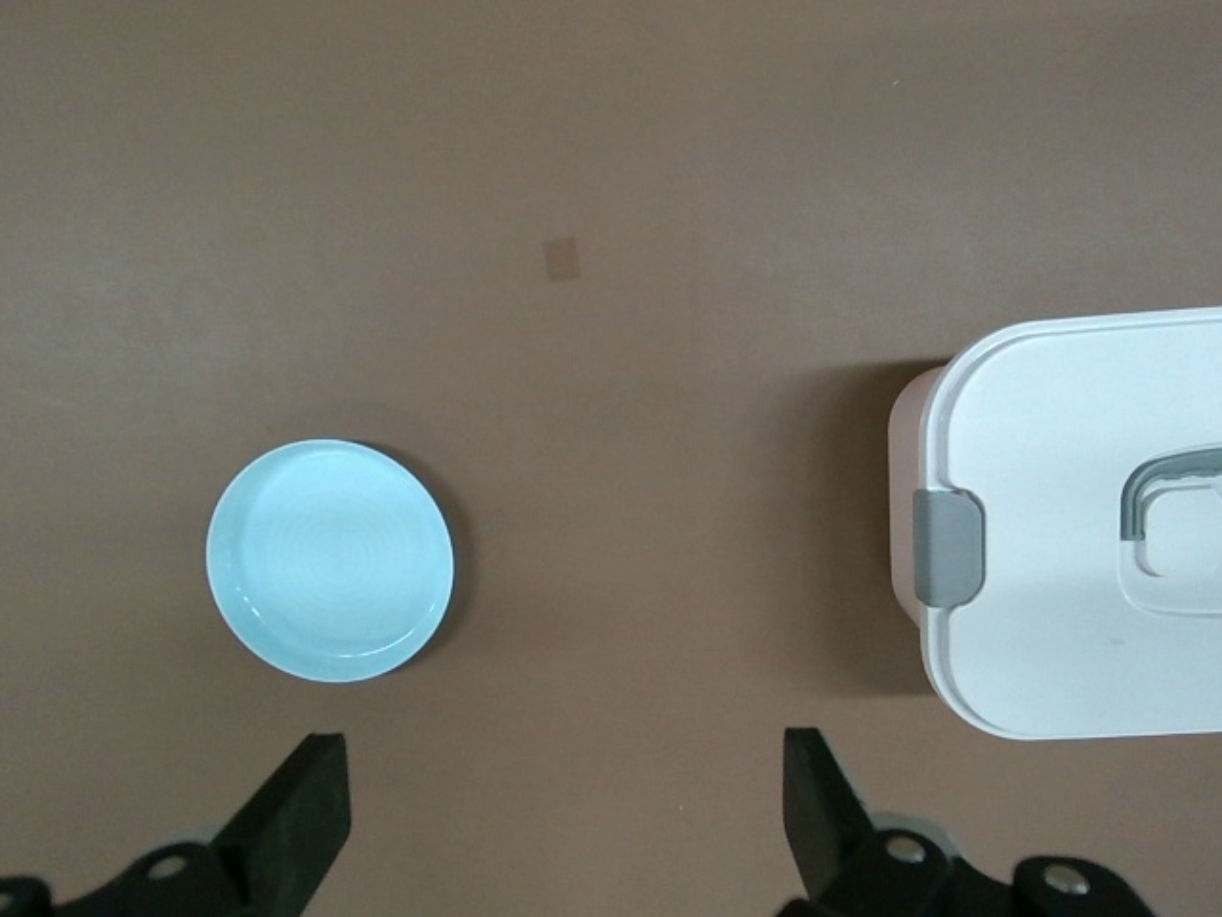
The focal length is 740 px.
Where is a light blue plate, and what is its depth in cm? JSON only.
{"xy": [329, 543], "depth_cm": 56.3}
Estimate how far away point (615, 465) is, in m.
0.554
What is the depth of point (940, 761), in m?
0.579
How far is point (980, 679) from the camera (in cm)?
40.8
